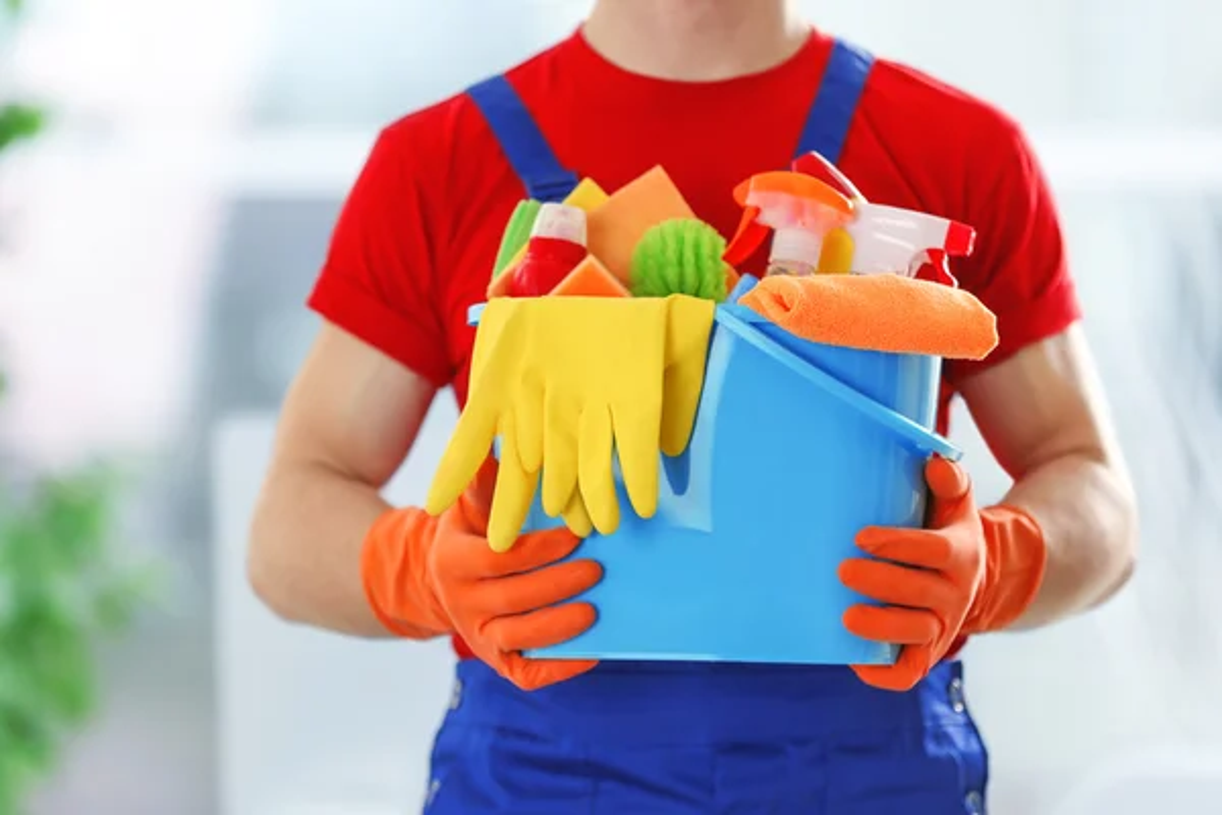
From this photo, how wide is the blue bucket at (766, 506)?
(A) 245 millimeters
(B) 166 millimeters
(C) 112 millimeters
(A)
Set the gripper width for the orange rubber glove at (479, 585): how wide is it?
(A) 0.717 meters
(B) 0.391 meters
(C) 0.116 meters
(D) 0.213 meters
(C)
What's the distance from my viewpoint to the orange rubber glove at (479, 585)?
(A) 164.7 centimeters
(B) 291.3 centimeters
(A)
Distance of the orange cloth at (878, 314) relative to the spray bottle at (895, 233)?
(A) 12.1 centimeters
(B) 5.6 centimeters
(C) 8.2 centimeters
(A)
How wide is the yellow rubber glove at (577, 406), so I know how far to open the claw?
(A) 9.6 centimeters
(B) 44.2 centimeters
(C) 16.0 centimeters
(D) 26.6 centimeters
(C)
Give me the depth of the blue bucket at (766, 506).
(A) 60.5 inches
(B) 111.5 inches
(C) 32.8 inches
(A)
